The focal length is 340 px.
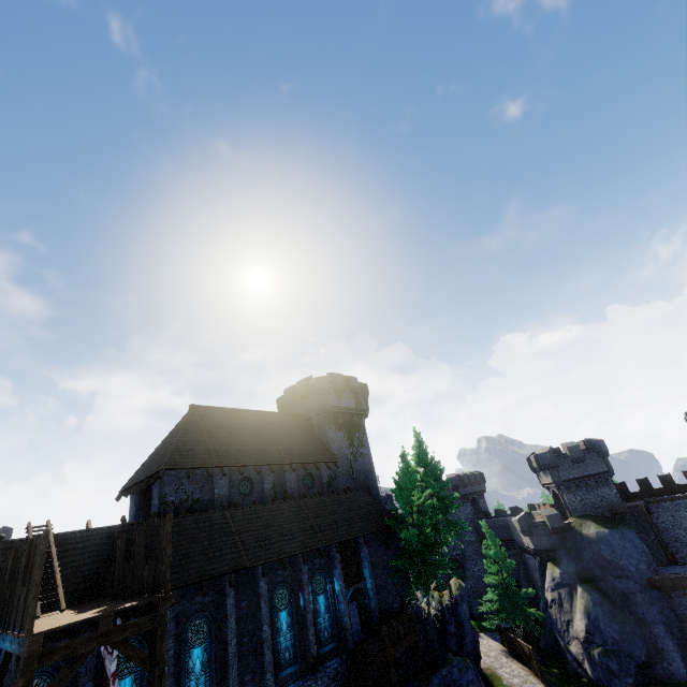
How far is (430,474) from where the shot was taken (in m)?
30.9

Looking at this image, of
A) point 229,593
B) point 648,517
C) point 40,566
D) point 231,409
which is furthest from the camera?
point 648,517

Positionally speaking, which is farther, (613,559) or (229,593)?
(613,559)

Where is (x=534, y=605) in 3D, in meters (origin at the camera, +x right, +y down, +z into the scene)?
(23.38, 32.21, 42.16)

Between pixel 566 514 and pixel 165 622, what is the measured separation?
43408mm

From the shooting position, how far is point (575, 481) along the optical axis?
36.4 meters

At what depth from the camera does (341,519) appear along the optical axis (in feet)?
85.4

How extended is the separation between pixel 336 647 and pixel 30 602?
1872 centimetres

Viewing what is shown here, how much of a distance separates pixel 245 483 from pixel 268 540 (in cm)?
495

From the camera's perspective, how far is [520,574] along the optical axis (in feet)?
149

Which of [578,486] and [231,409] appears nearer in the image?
[231,409]

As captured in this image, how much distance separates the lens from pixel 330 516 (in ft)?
83.8

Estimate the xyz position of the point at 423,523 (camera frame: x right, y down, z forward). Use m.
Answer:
(5.82, 13.08, 24.98)

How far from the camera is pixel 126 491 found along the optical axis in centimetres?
2445

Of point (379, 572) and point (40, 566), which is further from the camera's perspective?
point (379, 572)

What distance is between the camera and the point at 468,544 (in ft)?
161

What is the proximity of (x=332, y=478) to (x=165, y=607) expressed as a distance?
21.4m

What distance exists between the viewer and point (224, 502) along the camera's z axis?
22.7 meters

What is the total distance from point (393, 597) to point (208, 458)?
17.3 metres

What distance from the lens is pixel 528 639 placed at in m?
35.9

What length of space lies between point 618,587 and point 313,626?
2723 cm

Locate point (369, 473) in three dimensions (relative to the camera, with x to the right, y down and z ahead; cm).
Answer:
(265, 1312, 3456)

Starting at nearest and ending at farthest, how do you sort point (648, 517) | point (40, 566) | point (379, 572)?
point (40, 566)
point (379, 572)
point (648, 517)
